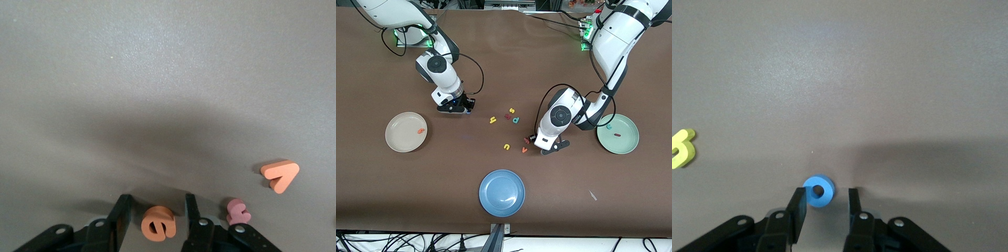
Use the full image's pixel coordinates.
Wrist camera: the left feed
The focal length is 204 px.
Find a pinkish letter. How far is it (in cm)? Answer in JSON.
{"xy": [239, 211], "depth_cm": 15.4}
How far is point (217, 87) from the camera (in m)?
0.14
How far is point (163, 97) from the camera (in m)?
0.14
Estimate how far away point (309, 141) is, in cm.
15.1
